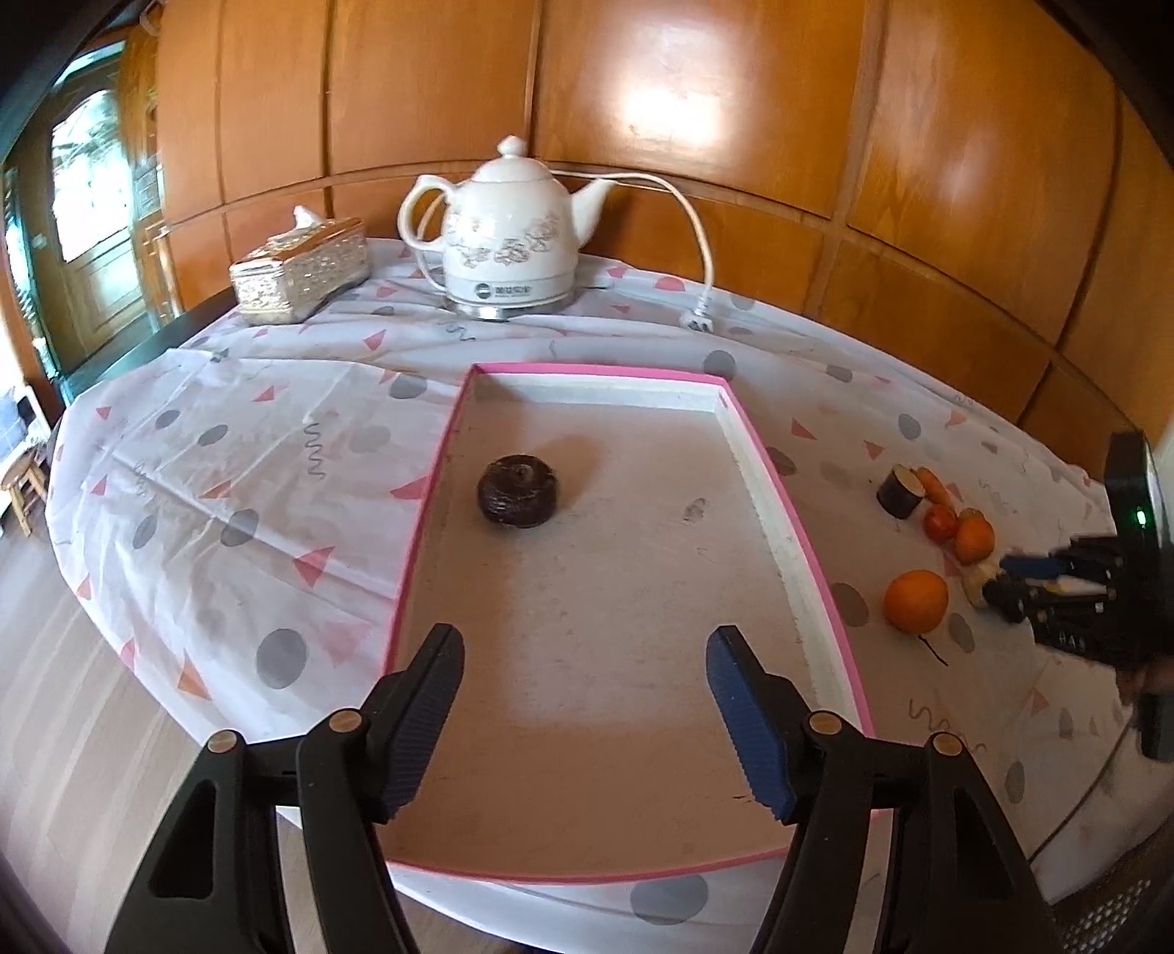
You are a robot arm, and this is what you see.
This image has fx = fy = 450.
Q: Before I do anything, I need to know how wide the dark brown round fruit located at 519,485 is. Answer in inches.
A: 1.6 in
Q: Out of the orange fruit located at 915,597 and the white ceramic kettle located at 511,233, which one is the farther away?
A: The white ceramic kettle
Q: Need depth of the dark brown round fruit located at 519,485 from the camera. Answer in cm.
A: 22.9 cm
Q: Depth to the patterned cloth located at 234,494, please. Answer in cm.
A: 24.0 cm
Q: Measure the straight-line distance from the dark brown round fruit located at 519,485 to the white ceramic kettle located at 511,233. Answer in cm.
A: 29.7 cm
